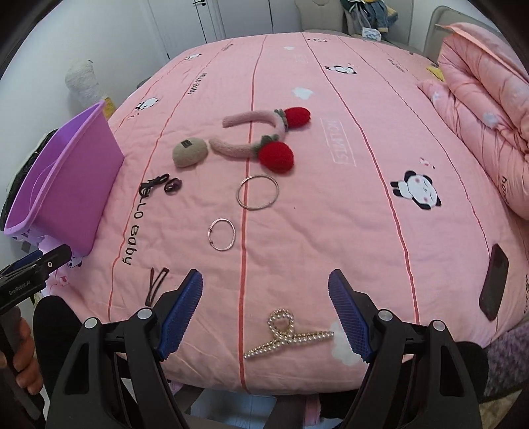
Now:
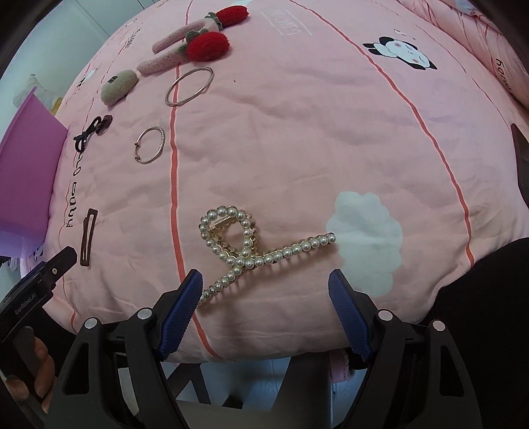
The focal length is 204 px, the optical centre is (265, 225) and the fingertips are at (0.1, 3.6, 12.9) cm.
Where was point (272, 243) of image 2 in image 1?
[299, 329]
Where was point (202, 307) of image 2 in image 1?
[249, 356]
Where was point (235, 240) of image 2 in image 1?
[279, 324]
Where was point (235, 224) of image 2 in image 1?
[284, 318]
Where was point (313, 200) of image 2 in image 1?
[327, 311]
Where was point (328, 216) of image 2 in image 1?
[333, 321]
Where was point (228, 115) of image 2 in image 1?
[287, 239]
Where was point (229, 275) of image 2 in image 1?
[272, 342]
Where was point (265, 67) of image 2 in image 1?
[317, 200]
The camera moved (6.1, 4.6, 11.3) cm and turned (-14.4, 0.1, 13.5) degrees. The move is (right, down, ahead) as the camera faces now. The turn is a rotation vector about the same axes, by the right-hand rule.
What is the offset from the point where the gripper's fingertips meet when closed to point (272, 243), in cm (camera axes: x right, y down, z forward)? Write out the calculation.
Same point in image 1: (299, 329)
Lens distortion: too large to triangulate
Depth ≈ 14.2 cm
Right of the camera = (x - centre x) · depth / focal length = (272 - 265) · 14.2 / 204 = 0.5 cm
Down from the camera = (y - centre y) · depth / focal length = (243 - 225) · 14.2 / 204 = 1.3 cm
Offset = (right, down, depth) - fingertips = (0.5, 1.3, 14.2) - (0.1, 3.6, 12.9) = (0.4, -2.3, 1.3) cm
Is that point where the fingertips would close? no
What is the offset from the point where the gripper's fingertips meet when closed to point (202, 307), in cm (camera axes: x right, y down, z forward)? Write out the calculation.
Same point in image 1: (249, 356)
Lens distortion: too large to triangulate
Depth ≈ 14.5 cm
Right of the camera ≈ -4.9 cm
Down from the camera ≈ 6.4 cm
Offset = (right, down, depth) - fingertips = (-4.9, 6.4, 14.5) - (0.1, 3.6, 12.9) = (-5.0, 2.8, 1.6) cm
Is that point where the fingertips would close? no
